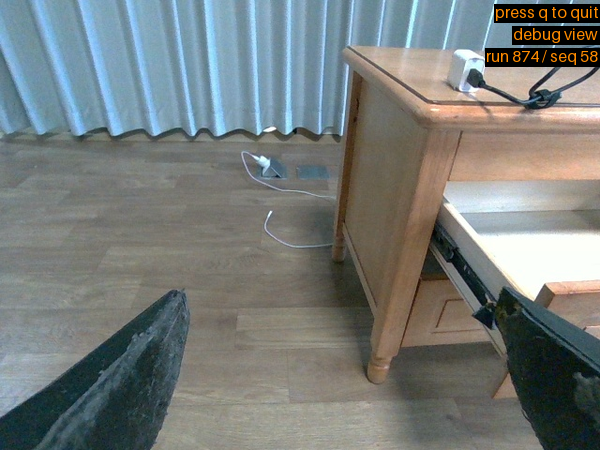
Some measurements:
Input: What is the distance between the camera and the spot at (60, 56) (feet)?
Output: 4.9
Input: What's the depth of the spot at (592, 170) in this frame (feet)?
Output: 1.5
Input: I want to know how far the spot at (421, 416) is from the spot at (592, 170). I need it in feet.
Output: 1.5
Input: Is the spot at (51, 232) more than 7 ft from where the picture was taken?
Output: No.
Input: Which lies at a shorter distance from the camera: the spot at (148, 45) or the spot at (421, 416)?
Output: spot at (421, 416)
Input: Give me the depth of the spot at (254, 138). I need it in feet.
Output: 5.9
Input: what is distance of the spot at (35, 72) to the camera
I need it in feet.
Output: 5.0
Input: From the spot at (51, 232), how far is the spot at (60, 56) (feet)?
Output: 2.8
